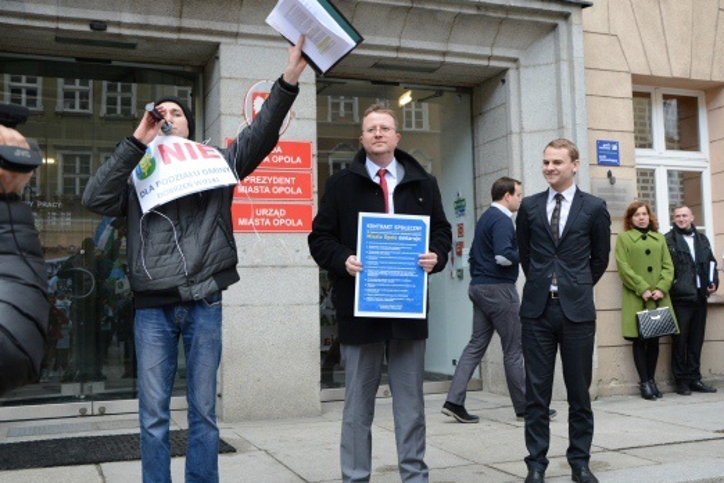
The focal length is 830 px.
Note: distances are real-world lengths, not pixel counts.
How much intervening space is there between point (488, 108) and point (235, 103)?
3.09 metres

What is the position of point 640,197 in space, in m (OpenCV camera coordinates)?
(3.34, -0.52, 9.87)

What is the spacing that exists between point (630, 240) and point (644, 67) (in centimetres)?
209

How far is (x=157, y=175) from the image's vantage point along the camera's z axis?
4077mm

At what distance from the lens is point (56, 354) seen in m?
7.91

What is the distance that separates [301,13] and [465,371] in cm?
408

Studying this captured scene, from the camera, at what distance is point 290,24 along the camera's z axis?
414 centimetres

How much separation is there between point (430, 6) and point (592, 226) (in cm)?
392

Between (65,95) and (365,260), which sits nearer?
(365,260)

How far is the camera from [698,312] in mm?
9146

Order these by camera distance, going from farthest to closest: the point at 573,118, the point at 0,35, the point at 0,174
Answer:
the point at 573,118 → the point at 0,35 → the point at 0,174

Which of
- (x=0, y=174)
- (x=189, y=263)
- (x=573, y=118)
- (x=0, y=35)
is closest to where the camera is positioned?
(x=0, y=174)

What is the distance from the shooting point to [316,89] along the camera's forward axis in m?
8.93

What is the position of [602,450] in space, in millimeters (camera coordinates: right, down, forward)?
(1754, 1521, 6001)

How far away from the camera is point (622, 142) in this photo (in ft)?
30.0

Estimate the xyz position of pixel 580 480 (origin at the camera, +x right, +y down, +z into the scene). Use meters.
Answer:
(1.29, 1.41, 4.86)

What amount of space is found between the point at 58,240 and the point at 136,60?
193 centimetres

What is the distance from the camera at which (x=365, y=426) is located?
4543 millimetres

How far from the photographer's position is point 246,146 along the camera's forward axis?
4.35 meters

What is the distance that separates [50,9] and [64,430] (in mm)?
3644

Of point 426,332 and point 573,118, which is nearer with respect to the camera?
point 426,332

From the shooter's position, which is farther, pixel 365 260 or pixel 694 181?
pixel 694 181

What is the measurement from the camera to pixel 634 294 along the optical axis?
28.9ft
